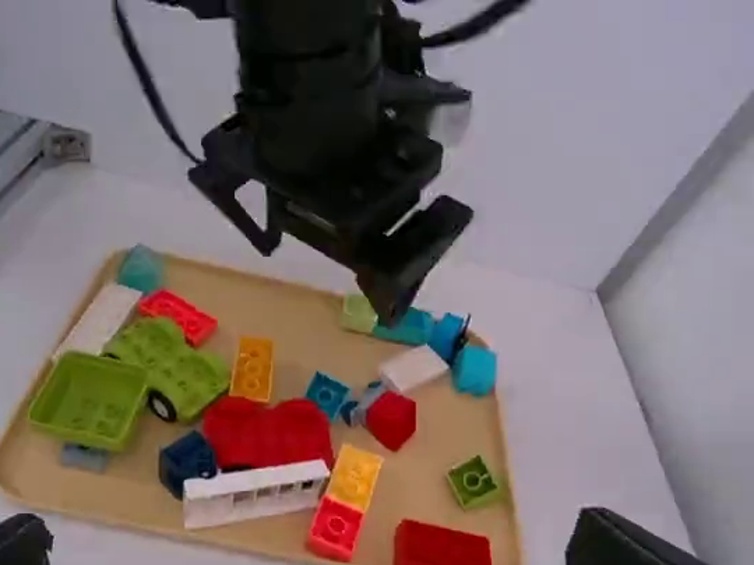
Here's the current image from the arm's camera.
> Is it untrue that the cyan block at (476, 363) is not right of the yellow block at (352, 484)?
yes
> If a push sent the yellow block at (352, 484) sliding toward the cyan block at (476, 363), which direction would it head from the camera's viewpoint, left or right?
right
